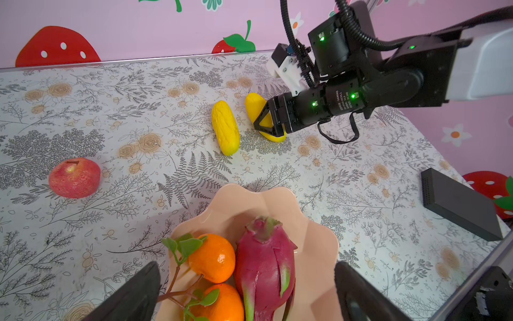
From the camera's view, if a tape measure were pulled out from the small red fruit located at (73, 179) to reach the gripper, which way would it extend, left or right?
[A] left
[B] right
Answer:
[B] right
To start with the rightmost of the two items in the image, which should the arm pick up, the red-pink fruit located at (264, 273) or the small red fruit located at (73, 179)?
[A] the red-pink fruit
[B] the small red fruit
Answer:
[A] the red-pink fruit
